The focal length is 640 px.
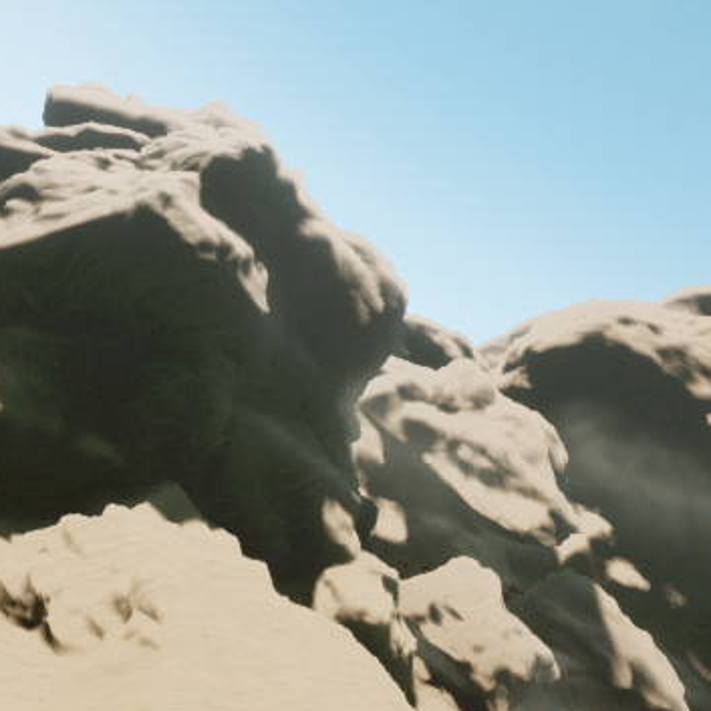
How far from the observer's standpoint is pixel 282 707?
1190 inches

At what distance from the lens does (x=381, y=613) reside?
47.1 metres

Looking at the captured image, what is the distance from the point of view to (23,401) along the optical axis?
128 ft

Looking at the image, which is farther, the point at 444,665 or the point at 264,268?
the point at 444,665

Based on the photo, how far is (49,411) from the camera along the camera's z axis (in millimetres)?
40896

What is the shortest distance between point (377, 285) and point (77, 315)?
122 feet

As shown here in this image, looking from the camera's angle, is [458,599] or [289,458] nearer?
[289,458]

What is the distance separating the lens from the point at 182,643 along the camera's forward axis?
92.3 feet

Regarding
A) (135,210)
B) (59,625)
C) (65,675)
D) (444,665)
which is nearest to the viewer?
(65,675)

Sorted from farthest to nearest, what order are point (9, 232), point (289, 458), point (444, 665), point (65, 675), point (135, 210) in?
1. point (444, 665)
2. point (289, 458)
3. point (135, 210)
4. point (9, 232)
5. point (65, 675)

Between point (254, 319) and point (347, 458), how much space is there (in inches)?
926

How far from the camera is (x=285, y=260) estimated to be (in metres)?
65.1

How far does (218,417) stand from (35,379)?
515 inches

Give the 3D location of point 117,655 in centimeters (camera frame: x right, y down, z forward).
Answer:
(-970, 1208, 2678)

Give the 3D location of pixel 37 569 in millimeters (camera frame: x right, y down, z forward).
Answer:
(-14376, 9506, 29386)

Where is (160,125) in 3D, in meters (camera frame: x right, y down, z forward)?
(-21.45, -25.27, 68.63)

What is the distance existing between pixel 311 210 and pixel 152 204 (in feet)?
79.9

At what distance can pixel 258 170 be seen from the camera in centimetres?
6355

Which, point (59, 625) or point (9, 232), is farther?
point (9, 232)

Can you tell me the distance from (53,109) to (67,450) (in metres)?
49.3

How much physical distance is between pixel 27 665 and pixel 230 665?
341 inches

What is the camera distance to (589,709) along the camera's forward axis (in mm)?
72755

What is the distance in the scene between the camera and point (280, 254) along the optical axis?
210 feet
